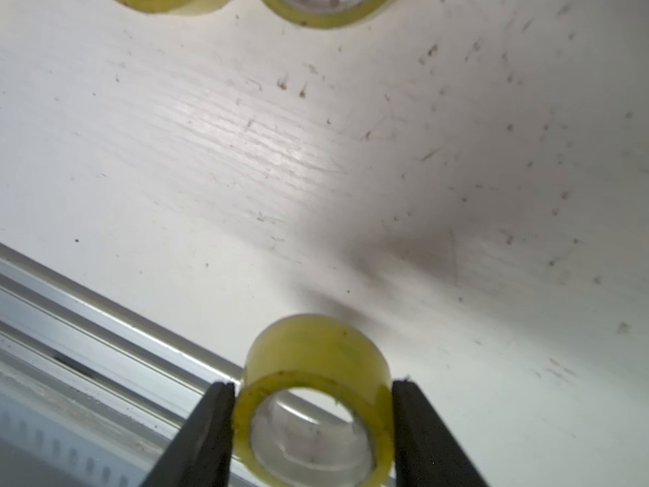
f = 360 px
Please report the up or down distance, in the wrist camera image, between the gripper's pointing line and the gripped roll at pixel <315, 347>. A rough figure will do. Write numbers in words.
Up by two centimetres.
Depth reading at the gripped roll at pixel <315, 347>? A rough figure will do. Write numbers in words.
Nine centimetres.
